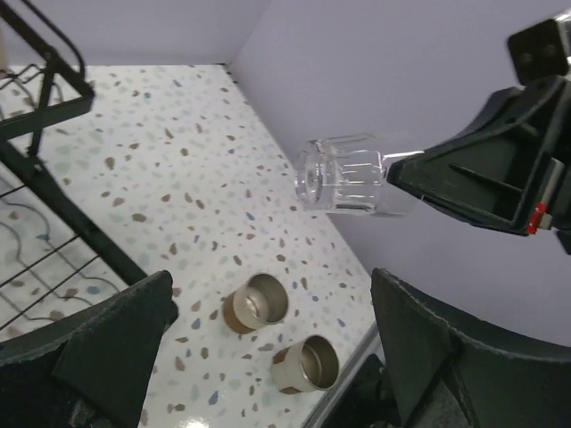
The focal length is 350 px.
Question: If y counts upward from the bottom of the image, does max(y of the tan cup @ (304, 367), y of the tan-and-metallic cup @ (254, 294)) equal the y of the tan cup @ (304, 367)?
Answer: No.

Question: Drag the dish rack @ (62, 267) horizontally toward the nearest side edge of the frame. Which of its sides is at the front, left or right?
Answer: Left.

